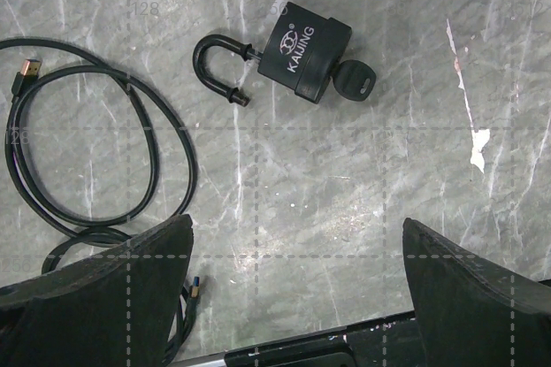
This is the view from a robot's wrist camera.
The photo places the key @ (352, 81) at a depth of 26.5 cm.
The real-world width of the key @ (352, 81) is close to 2.9 cm.
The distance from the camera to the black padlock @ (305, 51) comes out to 25.7 cm.
